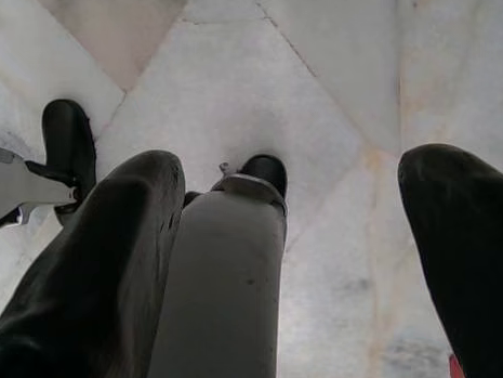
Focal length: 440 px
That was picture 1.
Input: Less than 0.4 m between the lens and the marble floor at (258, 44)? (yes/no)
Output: No.
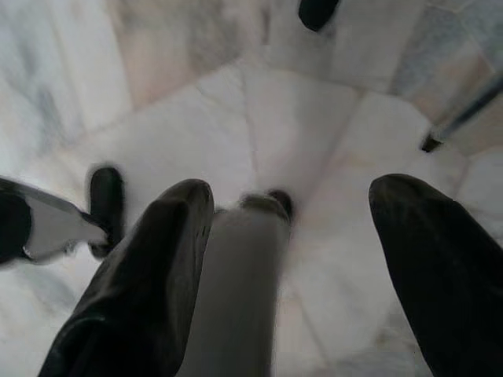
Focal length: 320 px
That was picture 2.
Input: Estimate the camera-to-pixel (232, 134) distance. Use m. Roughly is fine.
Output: 0.62
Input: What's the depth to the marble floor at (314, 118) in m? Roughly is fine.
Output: 0.60
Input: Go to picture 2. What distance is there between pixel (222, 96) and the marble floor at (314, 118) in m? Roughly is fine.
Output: 0.18
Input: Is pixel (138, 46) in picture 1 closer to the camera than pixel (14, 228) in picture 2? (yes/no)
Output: No.
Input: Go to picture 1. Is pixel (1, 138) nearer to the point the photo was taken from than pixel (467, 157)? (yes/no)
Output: No.
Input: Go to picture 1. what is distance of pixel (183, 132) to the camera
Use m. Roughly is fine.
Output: 0.64
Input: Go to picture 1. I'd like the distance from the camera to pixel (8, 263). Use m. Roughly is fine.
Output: 0.70
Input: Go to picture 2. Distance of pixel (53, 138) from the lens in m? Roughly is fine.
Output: 0.66
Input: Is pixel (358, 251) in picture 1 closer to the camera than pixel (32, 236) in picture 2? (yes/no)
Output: No.
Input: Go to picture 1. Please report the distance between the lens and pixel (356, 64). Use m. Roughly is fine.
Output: 0.60
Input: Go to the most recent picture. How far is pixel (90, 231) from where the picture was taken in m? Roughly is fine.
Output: 0.52
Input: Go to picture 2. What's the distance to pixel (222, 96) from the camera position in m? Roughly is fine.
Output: 0.62
